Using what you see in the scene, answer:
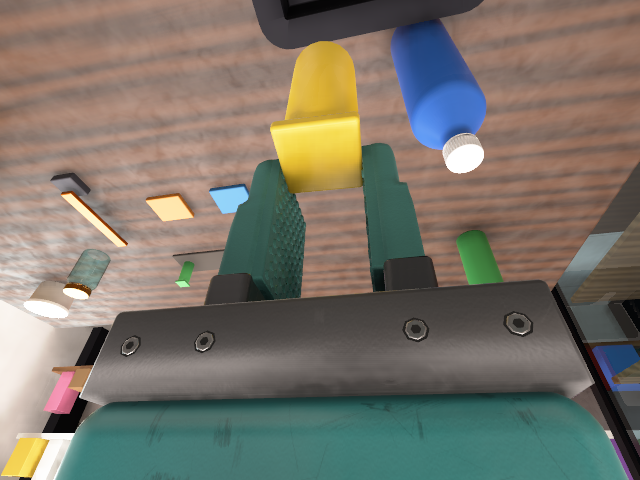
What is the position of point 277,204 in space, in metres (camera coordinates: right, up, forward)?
(-0.014, 0.011, 0.105)

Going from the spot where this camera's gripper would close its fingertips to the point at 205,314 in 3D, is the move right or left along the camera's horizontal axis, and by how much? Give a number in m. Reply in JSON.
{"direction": "left", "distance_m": 0.030}

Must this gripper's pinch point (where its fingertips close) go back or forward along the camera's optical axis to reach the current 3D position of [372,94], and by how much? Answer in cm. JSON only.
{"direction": "forward", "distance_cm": 39.2}

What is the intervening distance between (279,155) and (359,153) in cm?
2.6

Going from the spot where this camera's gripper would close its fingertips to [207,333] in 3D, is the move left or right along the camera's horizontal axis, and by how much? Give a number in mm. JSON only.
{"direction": "left", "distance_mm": 28}

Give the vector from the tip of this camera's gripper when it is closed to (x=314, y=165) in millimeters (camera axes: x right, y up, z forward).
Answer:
(-6, 5, -19)

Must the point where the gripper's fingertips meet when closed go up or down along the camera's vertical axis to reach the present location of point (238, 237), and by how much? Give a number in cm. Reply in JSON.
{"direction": "down", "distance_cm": 1.9}

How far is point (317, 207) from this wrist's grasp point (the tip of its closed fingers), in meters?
0.597

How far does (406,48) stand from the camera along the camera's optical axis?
0.392m

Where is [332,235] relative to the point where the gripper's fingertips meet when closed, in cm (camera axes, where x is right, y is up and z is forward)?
(2.7, -0.9, 66.9)

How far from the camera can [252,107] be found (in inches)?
21.41

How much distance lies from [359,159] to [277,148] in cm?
2.7

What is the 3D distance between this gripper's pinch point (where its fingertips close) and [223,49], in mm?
455

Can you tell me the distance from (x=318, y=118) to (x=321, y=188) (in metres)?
0.026

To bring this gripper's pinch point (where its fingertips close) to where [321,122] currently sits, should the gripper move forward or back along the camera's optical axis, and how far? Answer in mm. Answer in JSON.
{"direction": "back", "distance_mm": 31}

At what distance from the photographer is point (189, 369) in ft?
0.214

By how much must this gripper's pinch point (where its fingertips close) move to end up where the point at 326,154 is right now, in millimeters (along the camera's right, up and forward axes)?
(-2, 8, -23)

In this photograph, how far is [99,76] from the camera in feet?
1.674

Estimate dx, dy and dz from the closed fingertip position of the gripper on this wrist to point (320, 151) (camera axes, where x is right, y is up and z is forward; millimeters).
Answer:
(-4, 9, -24)

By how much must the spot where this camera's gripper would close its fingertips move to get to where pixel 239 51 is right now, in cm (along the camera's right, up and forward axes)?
(-12.2, 25.7, 34.7)
